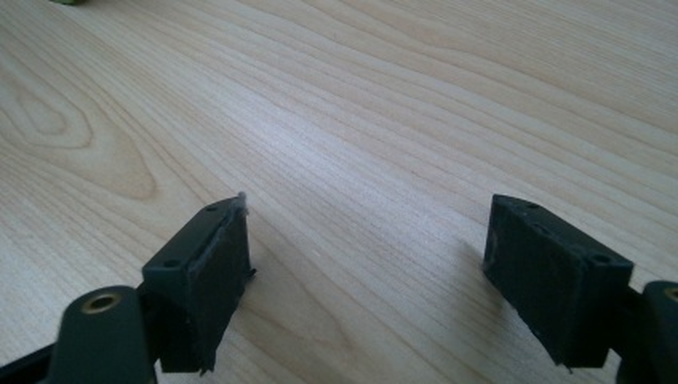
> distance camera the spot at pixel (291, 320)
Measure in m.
0.103 m
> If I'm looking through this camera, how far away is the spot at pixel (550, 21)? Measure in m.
0.169 m
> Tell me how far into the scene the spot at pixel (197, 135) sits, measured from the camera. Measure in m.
0.135 m
